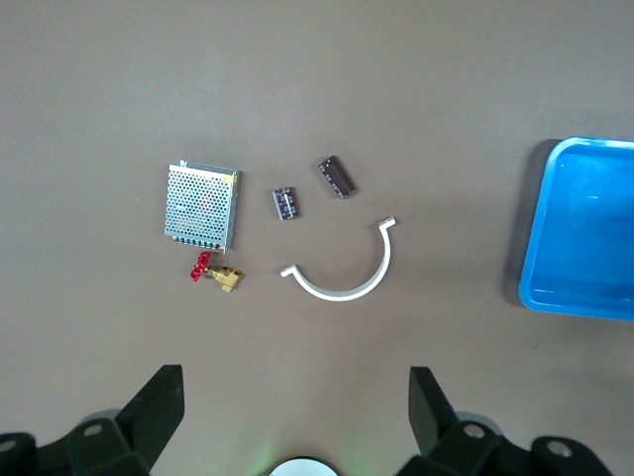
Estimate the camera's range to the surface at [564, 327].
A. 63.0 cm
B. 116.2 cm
A.
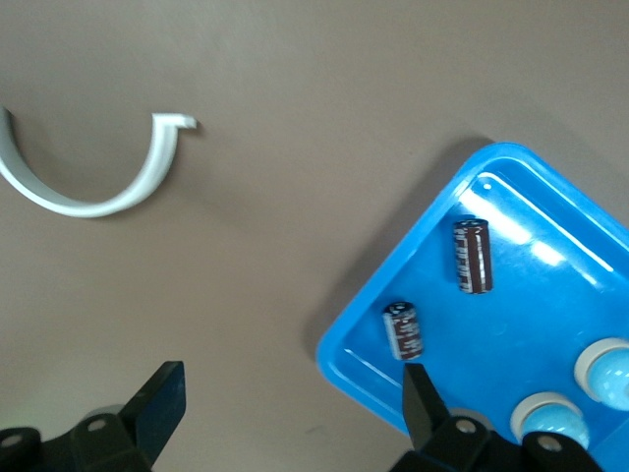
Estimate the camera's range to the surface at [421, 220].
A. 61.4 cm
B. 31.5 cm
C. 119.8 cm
B.
